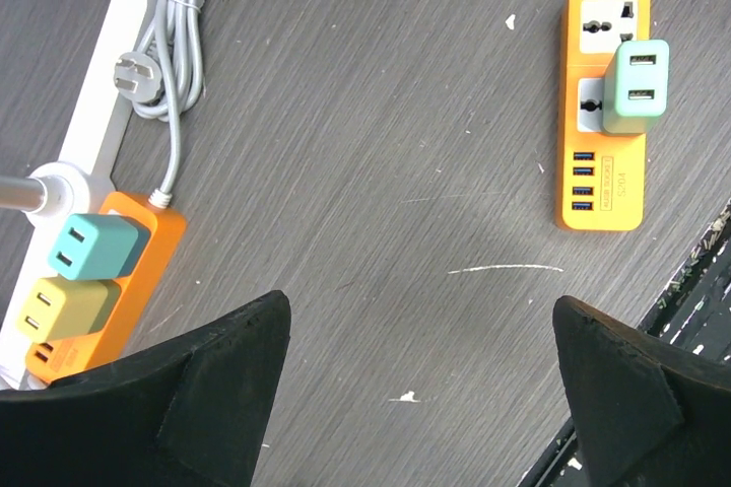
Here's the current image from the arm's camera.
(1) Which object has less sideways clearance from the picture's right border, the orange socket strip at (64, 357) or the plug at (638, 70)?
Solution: The plug.
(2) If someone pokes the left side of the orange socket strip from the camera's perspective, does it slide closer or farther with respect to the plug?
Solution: Closer.
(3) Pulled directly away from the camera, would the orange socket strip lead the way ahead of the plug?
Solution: Yes.
